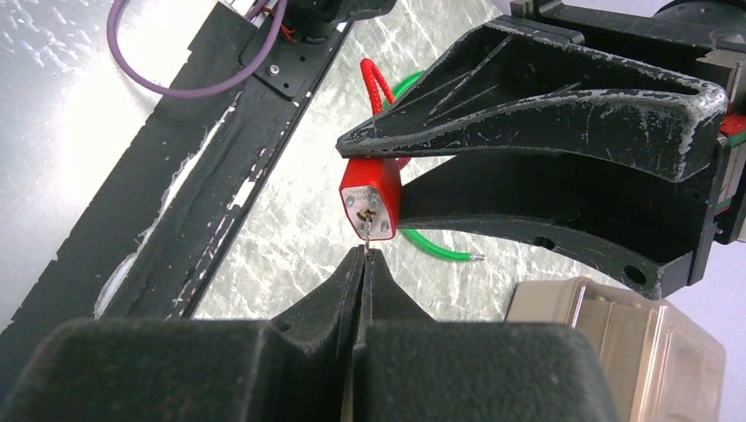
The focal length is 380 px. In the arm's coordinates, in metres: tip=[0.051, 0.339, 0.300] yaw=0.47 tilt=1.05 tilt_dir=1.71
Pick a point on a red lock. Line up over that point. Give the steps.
Red lock: pixel (371, 180)
Going straight down, the gripper lands at: (236, 249)
Gap right in the image: about 0.000 m
Gap up in the image: about 0.029 m
Image right, in the arm's axes = (cos(yaw), sin(yaw)) = (cos(0.47), sin(0.47)) = (0.892, 0.453)
Image up, in the arm's axes = (-sin(yaw), cos(yaw)) = (-0.453, 0.892)
Move = gap right * image right + gap up * image up = 0.000 * (0.892, 0.453) + 0.029 * (-0.453, 0.892) = (-0.013, 0.026) m
New position = tip + move = (0.051, 0.339) + (-0.013, 0.026) = (0.038, 0.365) m
Length of the move = sqrt((-0.013)^2 + 0.026^2) = 0.029 m
Lined up to begin with (within 0.02 m)? 0.029 >= 0.02, so no
